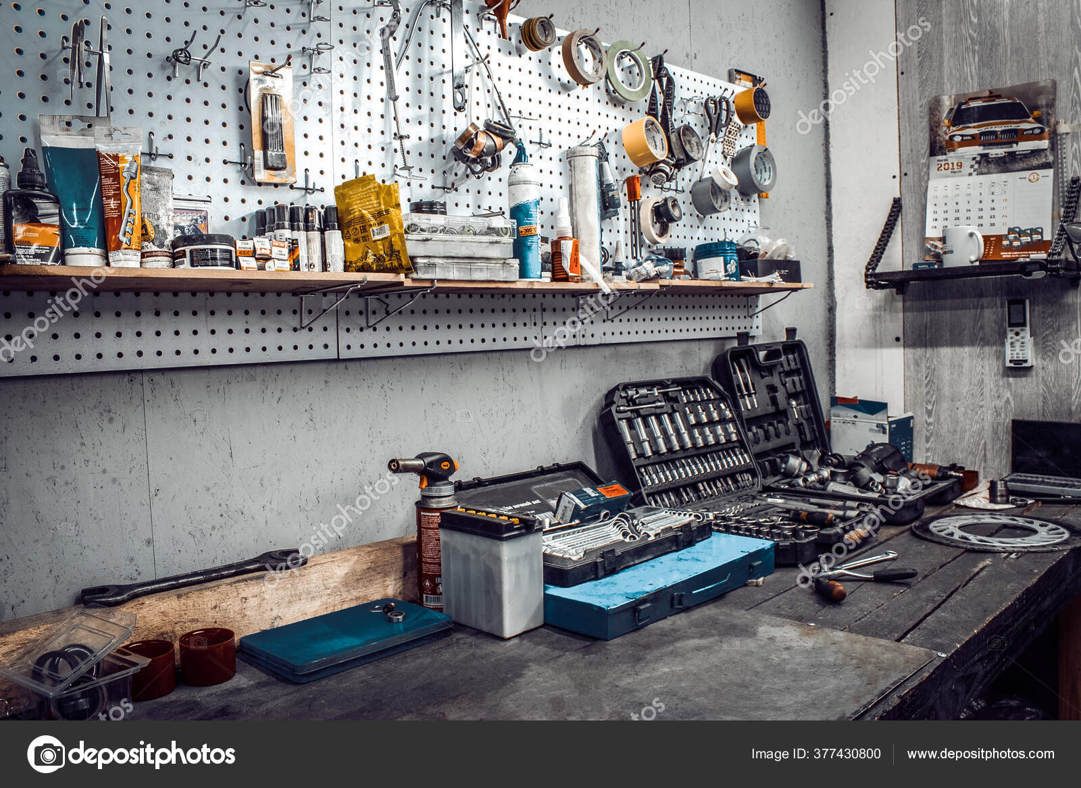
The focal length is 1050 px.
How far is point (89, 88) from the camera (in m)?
1.444
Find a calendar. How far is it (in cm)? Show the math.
Location: (992, 171)
Edges: (984, 259), (1001, 89)
Size in the image = √((1001 - 984)² + (259 - 89)²) = 171 px
Physical size ≈ 40.8 cm
Distance = focal length × physical size / size in the image = 1050 × 40.8 / 171 = 250.5 cm
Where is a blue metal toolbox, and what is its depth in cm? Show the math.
Location: (659, 586)
Edges: (546, 622), (771, 552)
Size in the image = √((771 - 546)² + (622 - 552)²) = 236 px
Physical size ≈ 35.4 cm
Distance = focal length × physical size / size in the image = 1050 × 35.4 / 236 = 157.5 cm
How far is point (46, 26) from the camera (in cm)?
141.2
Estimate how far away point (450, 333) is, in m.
1.805
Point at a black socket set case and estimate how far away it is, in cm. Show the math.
Location: (545, 500)
Edges: (457, 482), (700, 541)
Size in the image = √((700 - 457)² + (541 - 482)²) = 250 px
Physical size ≈ 43.2 cm
Distance = focal length × physical size / size in the image = 1050 × 43.2 / 250 = 181.4 cm
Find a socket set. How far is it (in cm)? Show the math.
Location: (797, 430)
Edges: (725, 350), (892, 523)
Size in the image = √((892 - 725)² + (523 - 350)²) = 240 px
Physical size ≈ 54.2 cm
Distance = focal length × physical size / size in the image = 1050 × 54.2 / 240 = 237.1 cm
